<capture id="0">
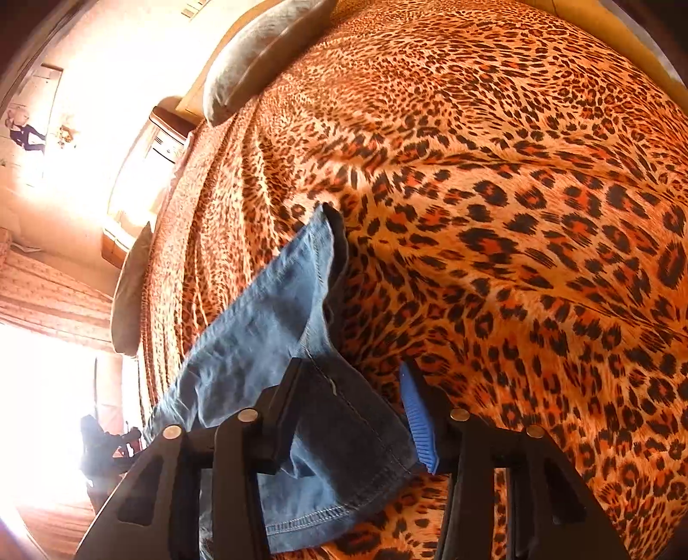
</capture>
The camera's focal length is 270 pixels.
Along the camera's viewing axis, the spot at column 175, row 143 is 103.3 centimeters out.
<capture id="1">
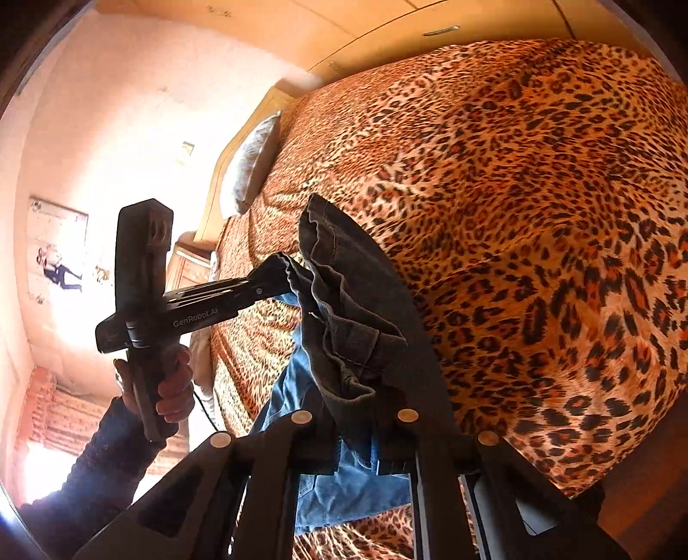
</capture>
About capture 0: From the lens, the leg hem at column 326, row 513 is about 10.9 centimeters away.
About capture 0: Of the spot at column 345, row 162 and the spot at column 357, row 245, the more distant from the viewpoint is the spot at column 345, row 162.
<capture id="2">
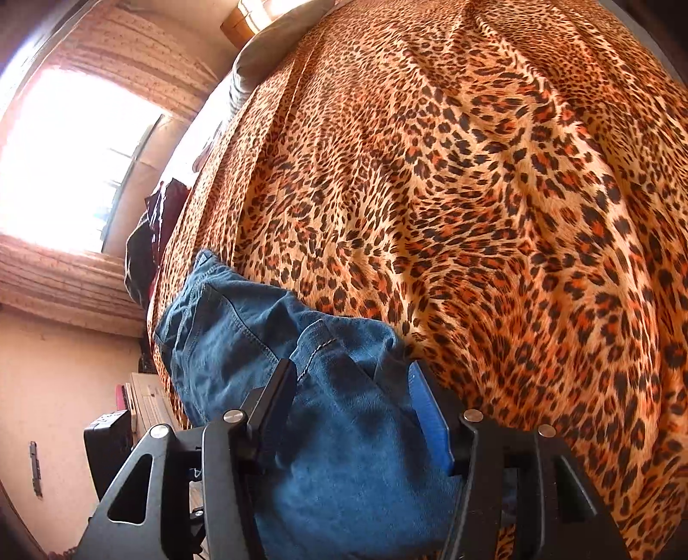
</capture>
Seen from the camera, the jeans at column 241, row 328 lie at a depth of 22.9 centimeters.
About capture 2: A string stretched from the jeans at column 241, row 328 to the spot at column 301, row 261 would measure 8.4 centimeters.
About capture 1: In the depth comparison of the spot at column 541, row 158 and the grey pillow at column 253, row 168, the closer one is the spot at column 541, row 158.
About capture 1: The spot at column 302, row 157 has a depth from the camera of 68.3 centimeters.
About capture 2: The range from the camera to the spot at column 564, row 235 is 12.7 centimeters.
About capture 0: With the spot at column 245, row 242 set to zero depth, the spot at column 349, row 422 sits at -15.7 centimeters.
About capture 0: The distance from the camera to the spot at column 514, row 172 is 11.8 centimeters.
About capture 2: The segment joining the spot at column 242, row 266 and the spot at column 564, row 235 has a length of 32.2 centimeters.
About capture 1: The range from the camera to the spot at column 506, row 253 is 19.2 centimeters.
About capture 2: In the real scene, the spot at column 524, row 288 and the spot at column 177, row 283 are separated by 50.9 centimeters, point to point.
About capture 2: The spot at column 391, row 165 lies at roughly 21.3 centimeters from the camera.
